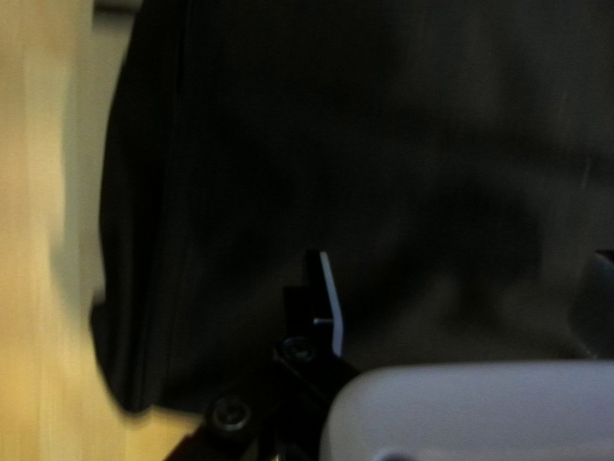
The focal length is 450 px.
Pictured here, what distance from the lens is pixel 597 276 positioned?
145 millimetres

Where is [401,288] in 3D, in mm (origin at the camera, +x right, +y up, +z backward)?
(56, -35, -271)

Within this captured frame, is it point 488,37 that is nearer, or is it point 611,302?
point 611,302

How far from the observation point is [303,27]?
0.241 m

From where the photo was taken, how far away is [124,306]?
26.2 cm

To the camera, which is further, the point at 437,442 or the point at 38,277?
the point at 38,277

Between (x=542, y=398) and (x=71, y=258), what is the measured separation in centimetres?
26.5

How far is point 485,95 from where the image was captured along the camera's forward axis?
0.257 meters

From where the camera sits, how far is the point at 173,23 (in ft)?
0.776

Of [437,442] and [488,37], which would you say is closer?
[437,442]

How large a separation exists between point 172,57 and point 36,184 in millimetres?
111

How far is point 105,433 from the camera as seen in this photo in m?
0.295

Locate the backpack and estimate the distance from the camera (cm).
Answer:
[370,154], 25.8 cm

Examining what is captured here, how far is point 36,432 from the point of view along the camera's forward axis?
0.283 m

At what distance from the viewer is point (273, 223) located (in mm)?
258

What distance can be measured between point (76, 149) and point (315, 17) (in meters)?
0.156

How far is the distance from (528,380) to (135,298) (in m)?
0.231

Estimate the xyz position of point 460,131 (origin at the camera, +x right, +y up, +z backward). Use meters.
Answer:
(0.085, 0.056, -0.260)
